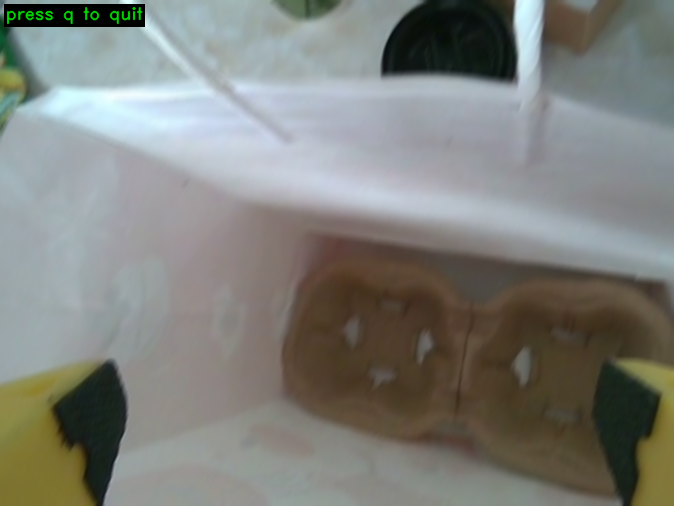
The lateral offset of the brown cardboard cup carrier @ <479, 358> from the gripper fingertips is 6.9 cm to the right.
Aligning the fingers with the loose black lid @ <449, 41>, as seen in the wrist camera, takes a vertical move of 0.3 cm up.
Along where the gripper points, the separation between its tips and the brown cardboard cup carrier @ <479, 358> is 16.0 cm.
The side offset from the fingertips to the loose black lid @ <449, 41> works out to 6.5 cm to the right.
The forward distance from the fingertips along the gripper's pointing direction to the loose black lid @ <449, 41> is 31.0 cm.
